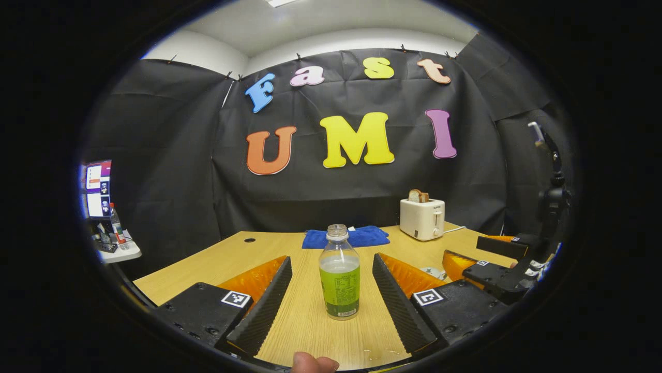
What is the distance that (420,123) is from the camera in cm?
67.8

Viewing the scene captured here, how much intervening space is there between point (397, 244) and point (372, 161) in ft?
1.376

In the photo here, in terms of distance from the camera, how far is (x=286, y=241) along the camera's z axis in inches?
24.61

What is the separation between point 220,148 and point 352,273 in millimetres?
984

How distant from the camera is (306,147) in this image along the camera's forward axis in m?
0.736

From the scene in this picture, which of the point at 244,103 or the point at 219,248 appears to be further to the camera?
the point at 244,103

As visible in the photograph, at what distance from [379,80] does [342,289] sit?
103.1 cm

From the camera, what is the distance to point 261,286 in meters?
0.089

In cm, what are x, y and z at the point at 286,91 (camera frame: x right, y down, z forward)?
(-25.7, -63.4, 76.3)

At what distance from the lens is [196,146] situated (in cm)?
63.2

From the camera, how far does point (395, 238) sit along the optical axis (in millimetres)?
562

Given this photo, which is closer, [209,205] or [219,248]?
[219,248]

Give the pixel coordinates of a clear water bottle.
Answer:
[339,280]

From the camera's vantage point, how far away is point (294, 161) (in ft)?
2.422

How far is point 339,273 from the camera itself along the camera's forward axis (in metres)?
0.170

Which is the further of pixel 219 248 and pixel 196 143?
pixel 196 143

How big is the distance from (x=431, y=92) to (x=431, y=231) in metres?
0.833

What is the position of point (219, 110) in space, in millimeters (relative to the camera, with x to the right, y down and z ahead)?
(-727, -581, 756)
